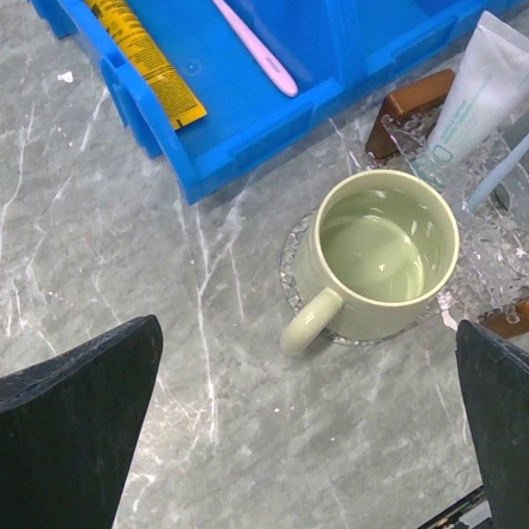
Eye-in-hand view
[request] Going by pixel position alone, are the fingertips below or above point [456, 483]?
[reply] The fingertips appear above point [456, 483] in the 2D image.
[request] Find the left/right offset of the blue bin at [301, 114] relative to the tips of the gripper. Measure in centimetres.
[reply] From here, 1.6 centimetres left.
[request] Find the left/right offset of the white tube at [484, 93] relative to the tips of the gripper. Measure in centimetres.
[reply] From here, 9.8 centimetres right.
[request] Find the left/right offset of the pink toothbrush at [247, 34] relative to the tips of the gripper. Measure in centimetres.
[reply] From here, 6.7 centimetres left.
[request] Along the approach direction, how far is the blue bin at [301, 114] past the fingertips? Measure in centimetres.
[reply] Roughly 24.6 centimetres.
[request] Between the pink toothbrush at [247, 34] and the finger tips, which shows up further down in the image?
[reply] In the image, the finger tips appear further down.
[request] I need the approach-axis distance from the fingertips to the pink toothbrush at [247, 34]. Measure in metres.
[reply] 0.355 metres ahead.
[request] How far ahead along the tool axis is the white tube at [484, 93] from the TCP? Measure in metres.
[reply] Around 0.196 metres to go.
